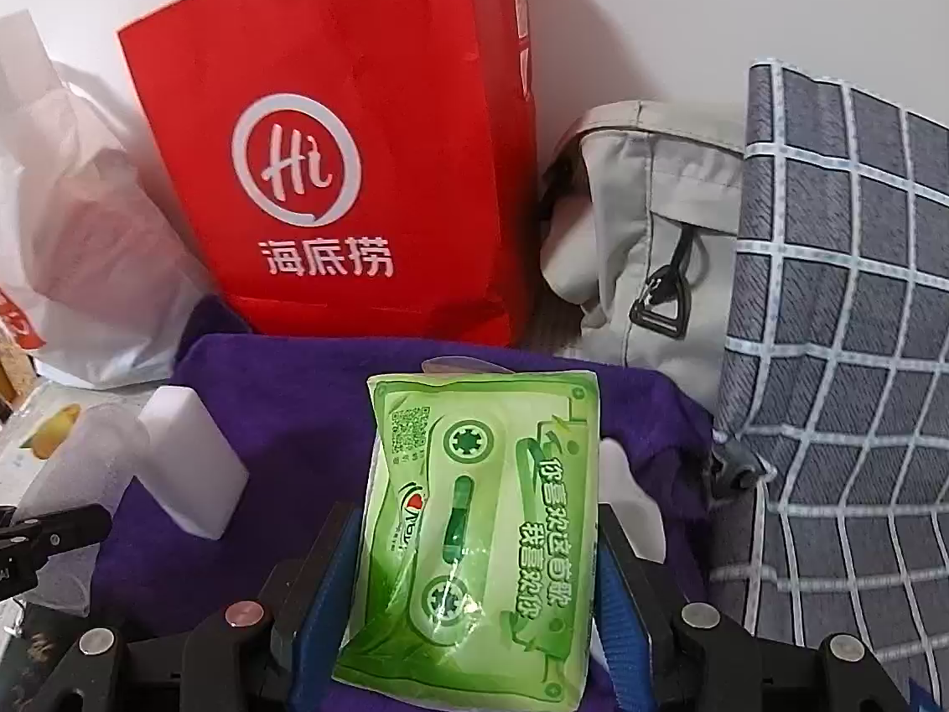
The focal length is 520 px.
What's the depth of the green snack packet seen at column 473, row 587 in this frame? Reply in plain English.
The camera is 95mm from the green snack packet seen at column 473, row 587.
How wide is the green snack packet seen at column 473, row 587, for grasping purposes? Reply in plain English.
I'd put it at 48mm.
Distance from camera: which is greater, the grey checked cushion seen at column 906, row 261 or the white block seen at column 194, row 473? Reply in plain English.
The white block is more distant.
